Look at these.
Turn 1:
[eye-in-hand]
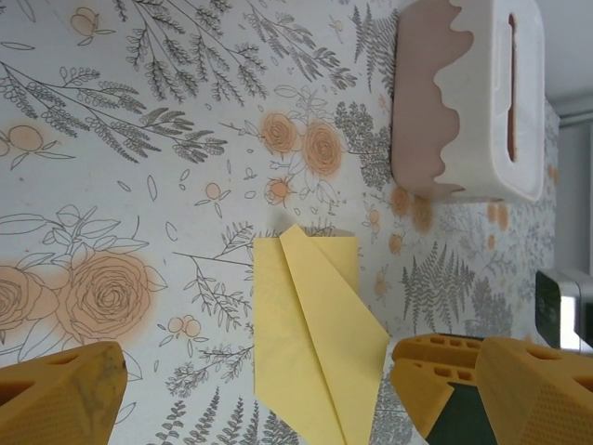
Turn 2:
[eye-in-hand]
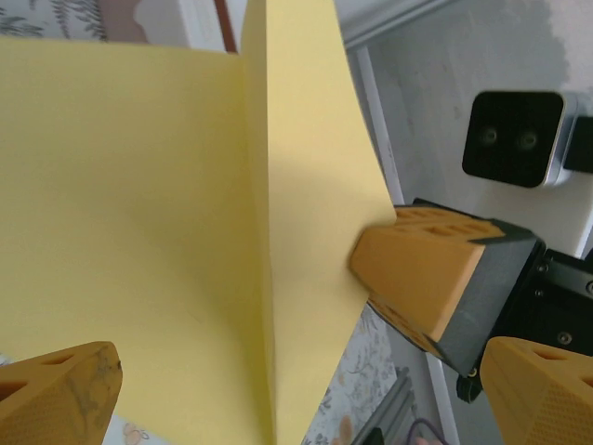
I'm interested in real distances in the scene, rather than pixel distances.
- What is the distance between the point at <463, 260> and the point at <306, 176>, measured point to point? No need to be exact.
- Looks like 6 cm.
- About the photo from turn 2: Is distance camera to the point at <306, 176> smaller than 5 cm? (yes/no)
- No
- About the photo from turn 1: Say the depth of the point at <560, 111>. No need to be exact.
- Somewhere near 74 cm.
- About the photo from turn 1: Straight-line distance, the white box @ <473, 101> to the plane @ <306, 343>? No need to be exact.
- Best guess: 22 cm.
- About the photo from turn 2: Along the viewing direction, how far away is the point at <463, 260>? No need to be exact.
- 12 cm from the camera.
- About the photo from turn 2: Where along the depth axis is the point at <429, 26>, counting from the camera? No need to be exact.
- Approximately 81 cm.
